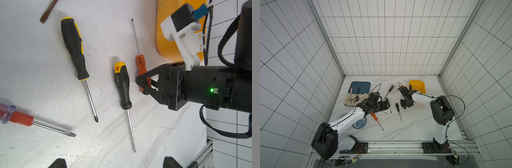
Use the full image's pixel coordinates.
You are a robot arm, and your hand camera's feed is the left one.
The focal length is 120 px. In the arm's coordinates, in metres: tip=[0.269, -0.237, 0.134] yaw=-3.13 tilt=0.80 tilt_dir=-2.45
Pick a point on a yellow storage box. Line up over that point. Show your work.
Yellow storage box: pixel (169, 3)
Spot straight below the gripper: (63, 129)
Offset right in the picture: about 0.224 m
Offset up in the picture: about 0.238 m
Picture right, in the arm's axes = (cos(yaw), sin(yaw)) = (cos(-3.13), sin(-3.13)) = (-1.000, -0.012)
Picture up, in the arm's axes = (-sin(yaw), cos(yaw)) = (0.012, -1.000)
Move = offset right * picture right + offset up * picture up = 0.224 * (-1.000, -0.012) + 0.238 * (0.012, -1.000) = (-0.221, -0.241) m
New position = tip + move = (0.269, -0.237) + (-0.221, -0.241) = (0.048, -0.478) m
Distance to move = sqrt((-0.221)^2 + (-0.241)^2) = 0.327 m
Lined up already (within 0.02 m)? 0.327 >= 0.02, so no
